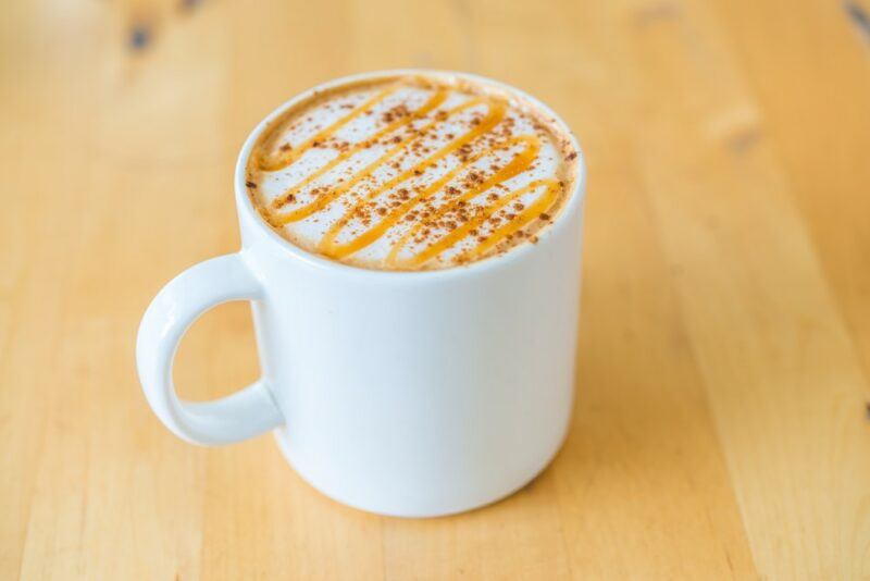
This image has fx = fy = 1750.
(1) To pick up the mug handle at (164,346), how wide is it across? Tell me briefly.
Solution: The real width of the mug handle at (164,346) is roughly 31 millimeters.
(2) I need the length of the coffee drink at (412,172). Tell me briefly.
Solution: Judging from the image, the coffee drink at (412,172) is about 83 millimeters long.
(3) I want to know how far the mug handle at (164,346) is from the mug rim at (411,274). Tell me briefly.
Solution: Going straight from the mug handle at (164,346) to the mug rim at (411,274) covers 64 millimeters.
(4) Please, the length of the mug rim at (411,274)? Tell me briefly.
Solution: The span of the mug rim at (411,274) along its longest direction is 84 millimeters.
(5) Estimate the real-world distance between the white mug at (387,361) and the coffee drink at (412,172). Tell me briefly.
Solution: Straight-line distance, the white mug at (387,361) to the coffee drink at (412,172): 50 millimeters.
